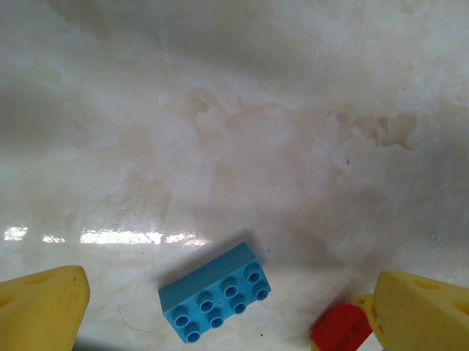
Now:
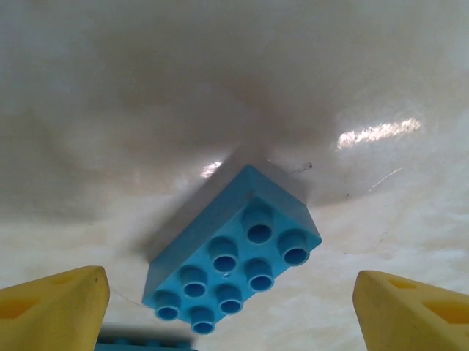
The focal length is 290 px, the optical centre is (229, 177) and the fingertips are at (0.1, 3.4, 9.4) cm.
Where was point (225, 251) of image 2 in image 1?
[233, 284]
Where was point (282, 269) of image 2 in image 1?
[251, 301]
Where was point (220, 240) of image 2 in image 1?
[229, 278]
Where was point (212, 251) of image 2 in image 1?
[224, 283]
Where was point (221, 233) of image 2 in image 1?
[232, 274]
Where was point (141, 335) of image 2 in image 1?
out of view
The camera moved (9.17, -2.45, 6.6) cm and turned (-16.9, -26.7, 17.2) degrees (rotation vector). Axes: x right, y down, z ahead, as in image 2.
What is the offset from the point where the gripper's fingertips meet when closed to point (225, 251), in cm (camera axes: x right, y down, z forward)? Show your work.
Same point in image 1: (233, 284)
Lens distortion: small
Without the rotation = (233, 284) rotated by (16.9, 26.7, -17.2) degrees = (396, 174)
Parallax in x = 396 - 225 = 171 px
Pixels from centre = 396 - 229 = 167 px
Depth = (focal length * move right - pixels from centre * move ahead) / parallax = (290 * 9.17 - 167 * 6.6) / 171 = (2659.3 - 1102.2) / 171 = 1557.1 / 171 = 9.1 cm
Right of the camera = (x - centre x) * depth / focal length = (225 - 229) * 9.1 / 290 = -0.1 cm
Down from the camera = (y - centre y) * depth / focal length = (251 - 177) * 9.1 / 290 = 2.3 cm
From the fingertips = (right, down, depth) - fingertips = (-0.1, 2.3, 9.1) - (0.1, 3.4, 9.4) = (-0.2, -1.1, -0.3) cm
Would the fingertips close on that exact spot? maybe
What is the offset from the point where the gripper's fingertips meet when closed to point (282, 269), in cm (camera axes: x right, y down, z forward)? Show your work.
Same point in image 1: (251, 301)
Lens distortion: small
Without the rotation = (251, 301) rotated by (16.9, 26.7, -17.2) degrees = (423, 187)
Parallax in x = 423 - 282 = 141 px
Pixels from centre = 423 - 229 = 194 px
Depth = (focal length * move right - pixels from centre * move ahead) / parallax = (290 * 9.17 - 194 * 6.6) / 141 = (2659.3 - 1280.4) / 141 = 1378.9 / 141 = 9.8 cm
Right of the camera = (x - centre x) * depth / focal length = (282 - 229) * 9.8 / 290 = 1.8 cm
Down from the camera = (y - centre y) * depth / focal length = (269 - 177) * 9.8 / 290 = 3.1 cm
From the fingertips = (right, down, depth) - fingertips = (1.8, 3.1, 9.8) - (0.1, 3.4, 9.4) = (1.7, -0.3, 0.4) cm
Would the fingertips close on that exact spot? maybe
